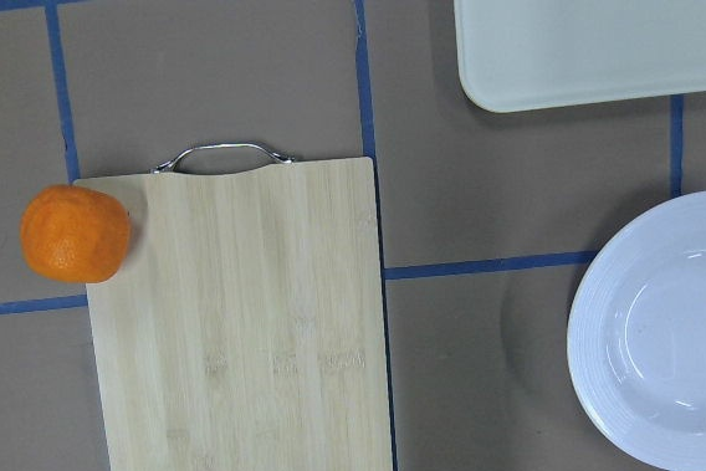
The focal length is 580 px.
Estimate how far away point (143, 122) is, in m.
0.465
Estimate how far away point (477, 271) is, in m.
0.474
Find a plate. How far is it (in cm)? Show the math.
Pixel: (651, 313)
Edge pixels: (650, 210), (650, 464)
Apparent size = 464 - 210 = 254 px
Physical size ≈ 20.1 cm
Depth = focal length * physical size / apparent size = 580 * 20.1 / 254 = 45.9 cm
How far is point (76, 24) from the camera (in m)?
0.456
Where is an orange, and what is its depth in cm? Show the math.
Pixel: (75, 226)
Edge pixels: (66, 280), (82, 187)
Apparent size = sqrt((82 - 66)^2 + (280 - 187)^2) = 94 px
Physical size ≈ 6.7 cm
Depth = focal length * physical size / apparent size = 580 * 6.7 / 94 = 41.3 cm
